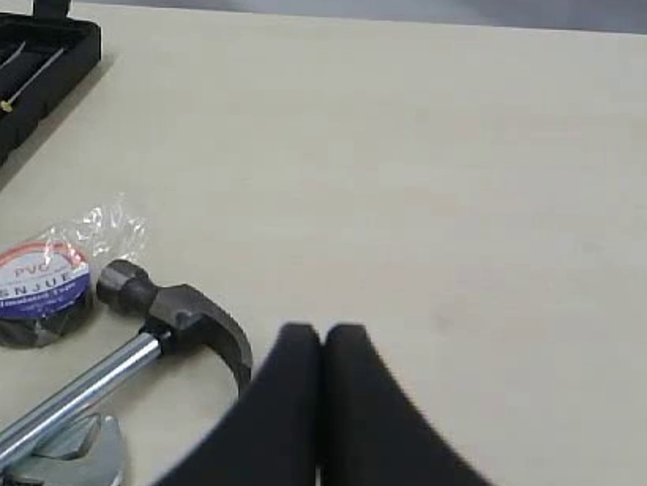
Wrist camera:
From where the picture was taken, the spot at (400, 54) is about 0.60 meters away.
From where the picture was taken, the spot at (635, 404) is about 0.34 meters away.
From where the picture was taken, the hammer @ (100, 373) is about 0.32 meters away.
